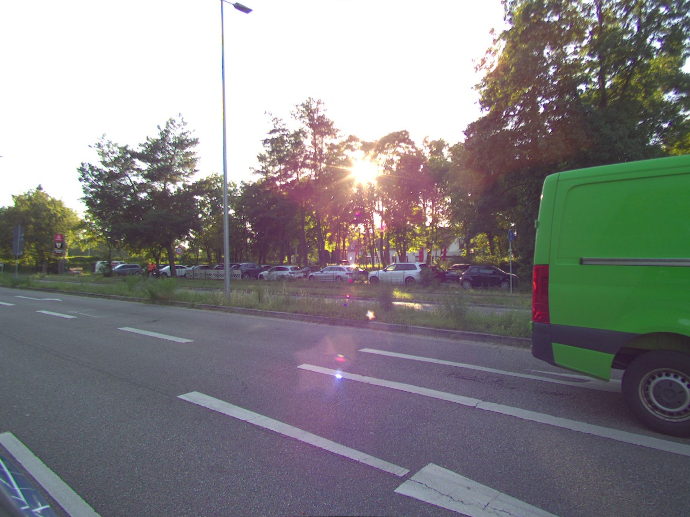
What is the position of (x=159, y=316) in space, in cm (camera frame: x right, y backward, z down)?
(-515, -1197, 158)

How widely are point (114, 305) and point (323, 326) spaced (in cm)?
1014

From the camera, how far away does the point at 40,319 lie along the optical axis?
1186cm

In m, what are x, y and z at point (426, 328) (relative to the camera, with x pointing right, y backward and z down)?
(1.61, -8.46, 1.35)

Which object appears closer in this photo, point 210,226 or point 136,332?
point 136,332

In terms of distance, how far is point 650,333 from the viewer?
3.84m

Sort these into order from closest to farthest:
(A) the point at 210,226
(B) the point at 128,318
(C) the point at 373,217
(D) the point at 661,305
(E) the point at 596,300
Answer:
1. (D) the point at 661,305
2. (E) the point at 596,300
3. (B) the point at 128,318
4. (C) the point at 373,217
5. (A) the point at 210,226

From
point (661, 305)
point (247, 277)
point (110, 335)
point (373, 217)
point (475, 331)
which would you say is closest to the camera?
point (661, 305)

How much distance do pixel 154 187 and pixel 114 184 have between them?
3.27 m

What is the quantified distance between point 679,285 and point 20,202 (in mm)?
85333

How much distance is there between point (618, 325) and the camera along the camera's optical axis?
3.81m

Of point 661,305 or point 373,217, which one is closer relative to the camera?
point 661,305

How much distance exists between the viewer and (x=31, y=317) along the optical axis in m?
12.4

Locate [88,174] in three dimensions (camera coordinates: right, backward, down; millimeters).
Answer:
(-21604, -36280, -6851)

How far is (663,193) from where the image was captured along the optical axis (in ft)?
12.0

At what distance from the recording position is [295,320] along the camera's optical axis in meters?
10.7

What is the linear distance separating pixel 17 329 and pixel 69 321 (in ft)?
4.45

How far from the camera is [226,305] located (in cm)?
1318

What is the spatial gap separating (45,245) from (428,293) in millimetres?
65248

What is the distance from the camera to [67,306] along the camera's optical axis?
15559 millimetres

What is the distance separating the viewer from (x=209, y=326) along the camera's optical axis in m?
9.97

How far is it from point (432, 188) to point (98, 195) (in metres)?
33.3
